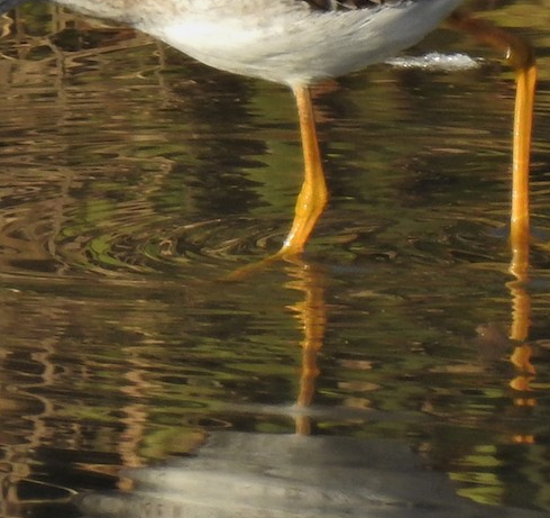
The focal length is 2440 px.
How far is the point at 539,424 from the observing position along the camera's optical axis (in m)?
5.76

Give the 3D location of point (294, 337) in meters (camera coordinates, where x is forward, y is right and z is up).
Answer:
(6.39, 0.05, -0.20)

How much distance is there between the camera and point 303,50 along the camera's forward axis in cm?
721

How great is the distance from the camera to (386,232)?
735 cm

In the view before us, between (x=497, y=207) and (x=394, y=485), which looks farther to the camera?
(x=497, y=207)

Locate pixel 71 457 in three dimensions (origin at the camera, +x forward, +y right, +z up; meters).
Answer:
(5.62, -0.47, -0.45)

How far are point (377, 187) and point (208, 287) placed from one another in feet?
3.69

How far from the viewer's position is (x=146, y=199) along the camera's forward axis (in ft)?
24.3

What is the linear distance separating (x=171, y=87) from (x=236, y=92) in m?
0.26

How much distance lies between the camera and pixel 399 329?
6.44 metres

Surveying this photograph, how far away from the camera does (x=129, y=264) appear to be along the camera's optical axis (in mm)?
6916

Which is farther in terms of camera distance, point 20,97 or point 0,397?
point 20,97

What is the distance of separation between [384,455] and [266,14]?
190 centimetres

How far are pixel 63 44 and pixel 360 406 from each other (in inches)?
128

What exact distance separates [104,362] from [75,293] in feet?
1.77

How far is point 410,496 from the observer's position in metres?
5.39

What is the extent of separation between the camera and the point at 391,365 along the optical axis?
6180 mm

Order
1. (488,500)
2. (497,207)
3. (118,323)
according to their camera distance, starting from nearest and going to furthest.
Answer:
1. (488,500)
2. (118,323)
3. (497,207)

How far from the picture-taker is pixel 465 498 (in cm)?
538

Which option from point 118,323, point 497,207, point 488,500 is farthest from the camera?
point 497,207

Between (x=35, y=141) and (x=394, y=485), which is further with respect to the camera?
(x=35, y=141)

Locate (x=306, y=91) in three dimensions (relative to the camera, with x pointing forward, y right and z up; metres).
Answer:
(7.51, 0.10, 0.51)

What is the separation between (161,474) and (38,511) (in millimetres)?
314
